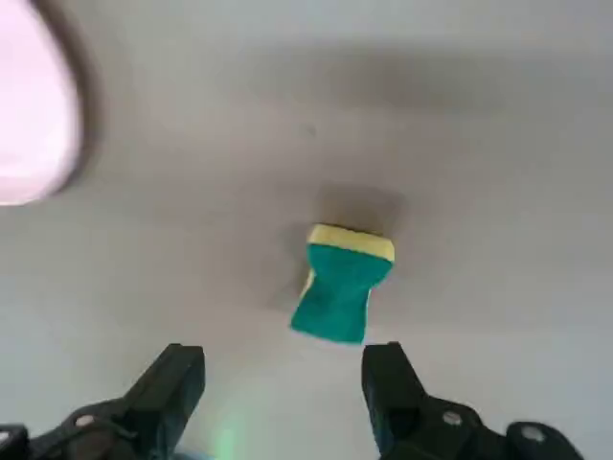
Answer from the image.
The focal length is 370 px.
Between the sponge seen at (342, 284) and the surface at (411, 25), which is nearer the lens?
the surface at (411, 25)
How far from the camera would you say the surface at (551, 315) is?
346 mm
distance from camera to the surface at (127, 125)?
294 mm
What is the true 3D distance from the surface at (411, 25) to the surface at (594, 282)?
269 mm
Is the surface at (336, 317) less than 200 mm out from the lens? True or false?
false
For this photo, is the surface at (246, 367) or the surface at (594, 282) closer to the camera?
the surface at (594, 282)
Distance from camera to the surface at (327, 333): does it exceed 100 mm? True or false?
true
